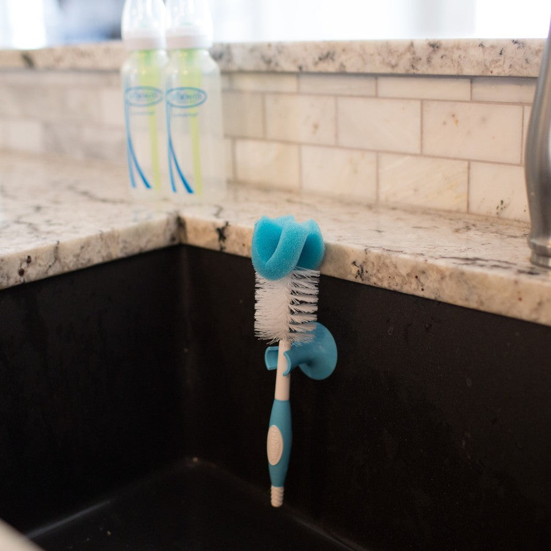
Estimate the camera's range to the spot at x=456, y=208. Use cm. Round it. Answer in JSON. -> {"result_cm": 115}
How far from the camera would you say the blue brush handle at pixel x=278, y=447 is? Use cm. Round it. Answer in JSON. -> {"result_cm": 105}
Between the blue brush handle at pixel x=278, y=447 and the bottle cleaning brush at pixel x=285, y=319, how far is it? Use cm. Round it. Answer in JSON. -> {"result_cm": 13}
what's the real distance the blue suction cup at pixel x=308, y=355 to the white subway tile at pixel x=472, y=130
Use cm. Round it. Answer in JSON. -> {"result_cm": 28}
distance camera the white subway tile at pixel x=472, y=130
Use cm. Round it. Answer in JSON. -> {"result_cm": 111}
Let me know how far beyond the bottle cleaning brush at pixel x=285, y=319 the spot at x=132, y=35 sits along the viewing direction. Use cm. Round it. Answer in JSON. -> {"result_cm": 20}
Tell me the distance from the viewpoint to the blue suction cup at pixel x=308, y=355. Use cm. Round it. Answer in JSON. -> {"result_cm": 105}
